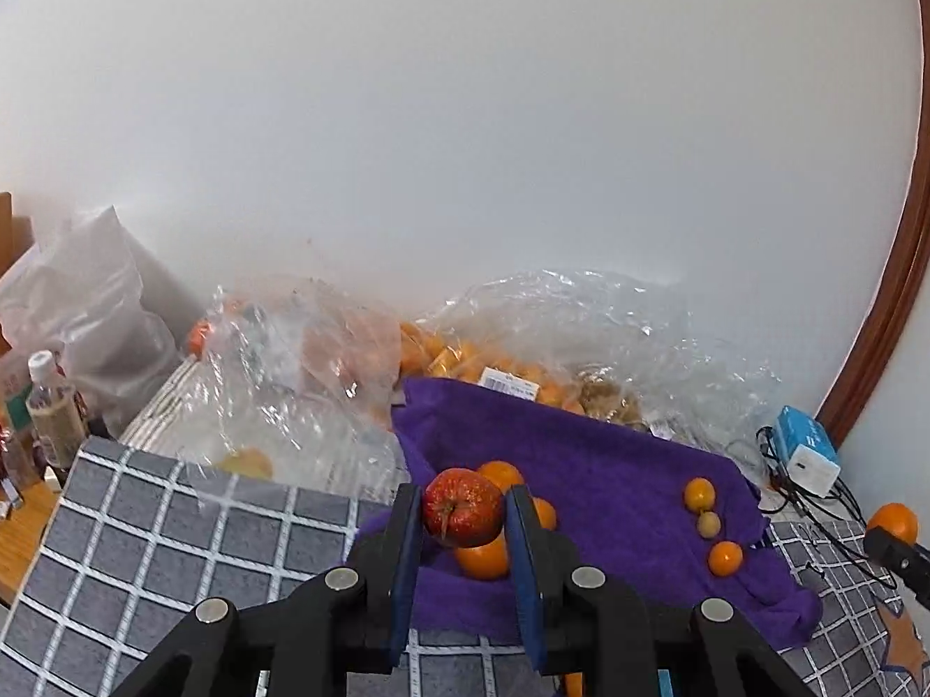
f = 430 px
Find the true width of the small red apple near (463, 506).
Roughly 2.1 cm.
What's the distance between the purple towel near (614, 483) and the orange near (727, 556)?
Estimated: 12.6 cm.
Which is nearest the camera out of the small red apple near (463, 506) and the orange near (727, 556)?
The small red apple, by the look of it.
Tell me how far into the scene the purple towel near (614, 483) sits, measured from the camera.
Roughly 37.1 cm.
